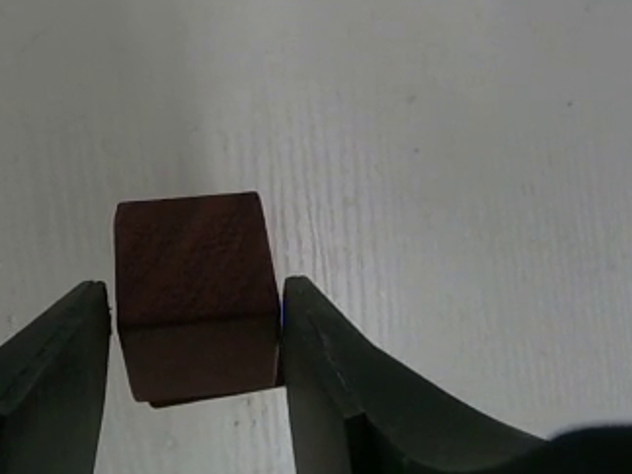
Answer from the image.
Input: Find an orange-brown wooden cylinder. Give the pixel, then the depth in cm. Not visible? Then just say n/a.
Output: n/a
Input: What's the depth to the point at (350,391), in cm? Roughly is fine.
Output: 9 cm.
Input: Find a dark brown cube and give the pixel. Not visible? Then just say n/a.
Output: (196,252)
